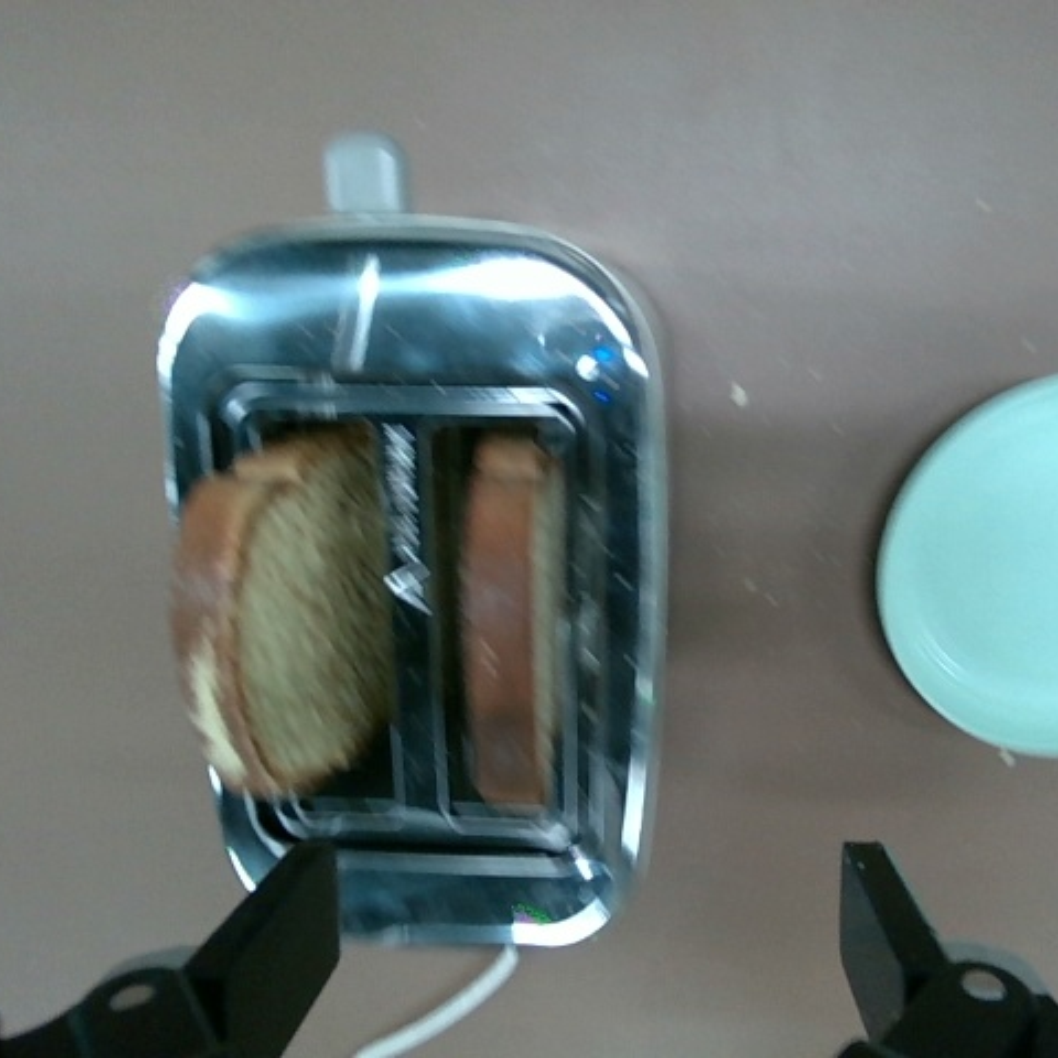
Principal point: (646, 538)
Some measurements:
> What is the position of the slice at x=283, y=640 expressed in the camera frame? Axes: x right, y up, z backward. Answer in centimeters.
(-10.5, -2.9, -24.6)
